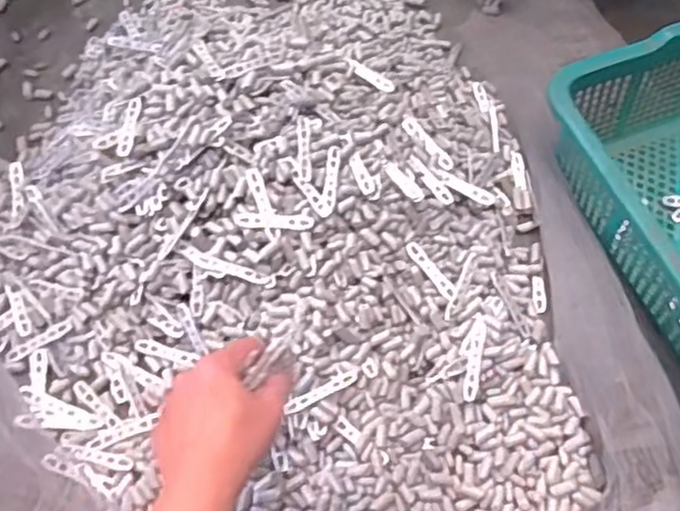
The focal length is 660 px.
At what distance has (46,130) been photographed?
2.536 ft

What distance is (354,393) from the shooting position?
591mm

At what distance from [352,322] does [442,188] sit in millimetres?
157

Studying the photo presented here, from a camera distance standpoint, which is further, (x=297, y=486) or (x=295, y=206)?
(x=295, y=206)

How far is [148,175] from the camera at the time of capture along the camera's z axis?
0.627 meters

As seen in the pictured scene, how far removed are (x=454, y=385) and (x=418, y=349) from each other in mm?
45

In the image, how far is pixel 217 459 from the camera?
0.396 metres

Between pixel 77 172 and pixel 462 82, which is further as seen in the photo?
pixel 462 82

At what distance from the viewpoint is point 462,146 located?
0.680m

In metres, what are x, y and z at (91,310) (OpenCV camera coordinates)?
(-0.224, 0.049, 0.638)

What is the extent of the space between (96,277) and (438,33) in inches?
19.09

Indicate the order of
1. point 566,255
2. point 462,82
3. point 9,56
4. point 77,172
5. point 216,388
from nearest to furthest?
point 216,388
point 566,255
point 77,172
point 462,82
point 9,56

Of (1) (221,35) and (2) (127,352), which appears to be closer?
(2) (127,352)

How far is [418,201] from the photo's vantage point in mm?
625

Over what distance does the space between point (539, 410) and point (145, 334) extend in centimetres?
36.0

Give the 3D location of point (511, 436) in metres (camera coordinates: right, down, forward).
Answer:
(0.146, 0.152, 0.561)

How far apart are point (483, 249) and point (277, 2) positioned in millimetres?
449

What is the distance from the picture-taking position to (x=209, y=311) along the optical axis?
0.620 meters

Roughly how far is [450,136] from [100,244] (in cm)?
35.8

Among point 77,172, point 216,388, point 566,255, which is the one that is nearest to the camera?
point 216,388

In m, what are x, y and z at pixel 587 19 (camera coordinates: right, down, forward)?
(0.300, -0.286, 0.763)

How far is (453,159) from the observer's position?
0.662 m

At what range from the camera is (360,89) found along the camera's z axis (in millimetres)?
677
